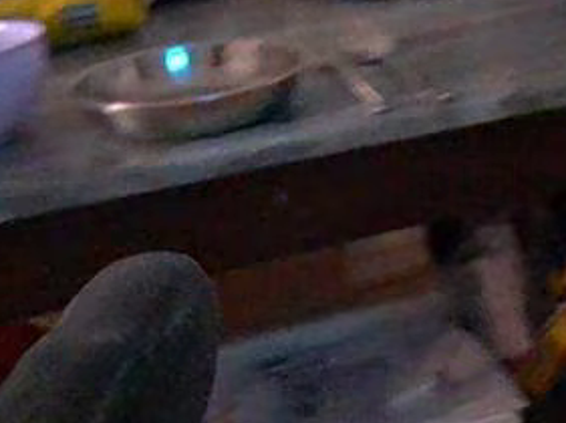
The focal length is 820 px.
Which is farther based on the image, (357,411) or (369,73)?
(357,411)

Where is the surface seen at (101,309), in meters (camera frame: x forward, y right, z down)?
(0.084, -0.018, 0.010)

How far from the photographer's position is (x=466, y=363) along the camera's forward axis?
38.74 inches

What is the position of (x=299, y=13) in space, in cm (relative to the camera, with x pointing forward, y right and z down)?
(85.0, 1.8, -20.0)

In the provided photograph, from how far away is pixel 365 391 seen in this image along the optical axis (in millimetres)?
987

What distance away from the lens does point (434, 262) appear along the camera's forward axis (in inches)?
45.49

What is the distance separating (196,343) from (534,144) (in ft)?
1.642

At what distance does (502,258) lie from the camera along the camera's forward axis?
41.65 inches

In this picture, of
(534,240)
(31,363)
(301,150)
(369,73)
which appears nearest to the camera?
(31,363)

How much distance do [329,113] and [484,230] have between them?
0.658 meters

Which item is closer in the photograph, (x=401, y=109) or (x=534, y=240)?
(x=401, y=109)

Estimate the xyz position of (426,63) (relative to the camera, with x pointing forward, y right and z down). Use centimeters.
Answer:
(60.6, 10.6, -11.0)

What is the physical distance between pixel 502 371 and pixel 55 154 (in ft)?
2.108

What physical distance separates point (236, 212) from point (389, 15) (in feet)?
1.132

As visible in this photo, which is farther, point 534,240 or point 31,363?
point 534,240

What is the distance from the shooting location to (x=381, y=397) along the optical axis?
3.188 feet

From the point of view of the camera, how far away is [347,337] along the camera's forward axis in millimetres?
1076

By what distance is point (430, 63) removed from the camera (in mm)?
605

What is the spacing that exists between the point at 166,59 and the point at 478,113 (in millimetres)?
225

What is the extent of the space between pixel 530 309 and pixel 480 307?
78 mm

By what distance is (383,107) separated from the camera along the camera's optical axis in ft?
1.713

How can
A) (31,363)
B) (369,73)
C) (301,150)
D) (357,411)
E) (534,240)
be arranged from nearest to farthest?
(31,363)
(301,150)
(369,73)
(357,411)
(534,240)

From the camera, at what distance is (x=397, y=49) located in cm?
65.9
